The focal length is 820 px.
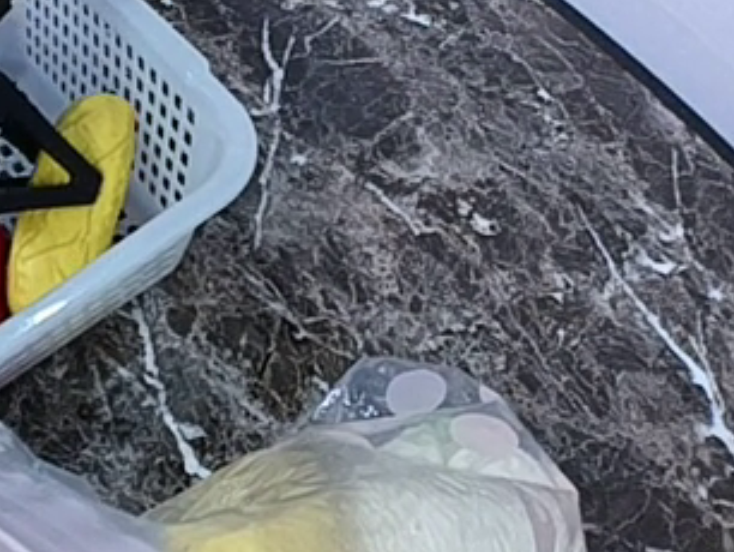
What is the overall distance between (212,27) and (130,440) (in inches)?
10.69

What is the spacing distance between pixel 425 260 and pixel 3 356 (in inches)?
9.00

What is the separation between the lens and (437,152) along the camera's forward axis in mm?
475

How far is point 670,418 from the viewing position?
16.31 inches

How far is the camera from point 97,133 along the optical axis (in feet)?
1.22

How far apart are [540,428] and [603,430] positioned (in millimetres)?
34

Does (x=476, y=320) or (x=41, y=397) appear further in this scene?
(x=476, y=320)

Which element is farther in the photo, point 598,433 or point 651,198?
point 651,198

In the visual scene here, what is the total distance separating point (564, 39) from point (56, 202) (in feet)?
1.16

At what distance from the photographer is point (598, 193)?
47.5 cm

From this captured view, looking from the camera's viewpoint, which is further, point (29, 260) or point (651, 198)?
point (651, 198)

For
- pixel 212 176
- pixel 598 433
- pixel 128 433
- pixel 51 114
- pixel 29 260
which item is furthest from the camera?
pixel 51 114

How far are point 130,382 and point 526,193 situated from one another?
0.24 metres

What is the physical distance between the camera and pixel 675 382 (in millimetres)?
424

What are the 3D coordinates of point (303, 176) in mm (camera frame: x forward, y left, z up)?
(458, 35, 55)

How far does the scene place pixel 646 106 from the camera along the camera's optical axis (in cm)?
51.2

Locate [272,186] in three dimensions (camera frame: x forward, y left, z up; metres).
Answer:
(0.453, 0.052, 0.050)

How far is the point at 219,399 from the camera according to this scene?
15.42 inches

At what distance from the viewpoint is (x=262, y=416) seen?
0.39 metres

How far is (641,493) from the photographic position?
394 mm

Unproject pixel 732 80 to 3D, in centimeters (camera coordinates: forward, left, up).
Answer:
(50.0, -24.4, 12.7)

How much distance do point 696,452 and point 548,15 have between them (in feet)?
0.99

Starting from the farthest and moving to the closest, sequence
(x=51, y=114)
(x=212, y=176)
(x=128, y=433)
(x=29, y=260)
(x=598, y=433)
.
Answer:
(x=51, y=114) → (x=598, y=433) → (x=128, y=433) → (x=29, y=260) → (x=212, y=176)
